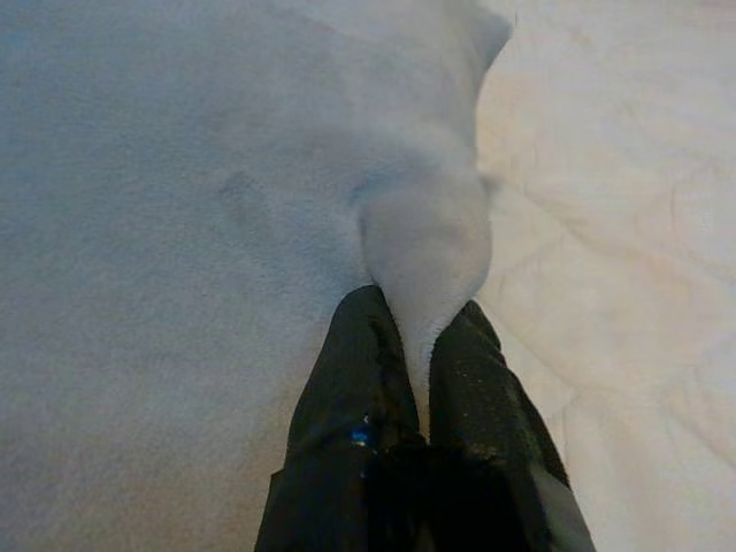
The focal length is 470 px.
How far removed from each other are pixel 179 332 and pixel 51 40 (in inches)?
3.16

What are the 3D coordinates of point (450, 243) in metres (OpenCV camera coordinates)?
(0.016, -0.006, 0.089)

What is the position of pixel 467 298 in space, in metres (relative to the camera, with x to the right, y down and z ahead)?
(0.017, 0.004, 0.078)

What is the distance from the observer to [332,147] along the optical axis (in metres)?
0.11

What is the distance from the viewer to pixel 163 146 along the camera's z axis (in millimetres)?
109

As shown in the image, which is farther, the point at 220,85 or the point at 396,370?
the point at 220,85

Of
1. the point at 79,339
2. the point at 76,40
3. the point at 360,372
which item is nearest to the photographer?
the point at 360,372

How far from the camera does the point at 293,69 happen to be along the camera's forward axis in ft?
0.41

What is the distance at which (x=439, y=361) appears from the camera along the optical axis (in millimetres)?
68

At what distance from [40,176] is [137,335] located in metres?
0.04

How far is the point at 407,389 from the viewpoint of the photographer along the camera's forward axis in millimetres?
67

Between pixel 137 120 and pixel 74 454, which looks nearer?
pixel 74 454

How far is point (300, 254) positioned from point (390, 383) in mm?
48

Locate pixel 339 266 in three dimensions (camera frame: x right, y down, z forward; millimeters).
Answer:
(-5, -2, 102)

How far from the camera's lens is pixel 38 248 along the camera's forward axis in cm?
9.7

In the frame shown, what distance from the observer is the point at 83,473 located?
0.08m

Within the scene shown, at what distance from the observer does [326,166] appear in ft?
0.37

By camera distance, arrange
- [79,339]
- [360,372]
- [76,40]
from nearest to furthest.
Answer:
[360,372], [79,339], [76,40]

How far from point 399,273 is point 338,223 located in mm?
25

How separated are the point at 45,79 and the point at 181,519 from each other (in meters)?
0.10

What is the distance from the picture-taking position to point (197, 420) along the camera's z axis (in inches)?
3.40

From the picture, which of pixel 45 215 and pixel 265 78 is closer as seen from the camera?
pixel 45 215
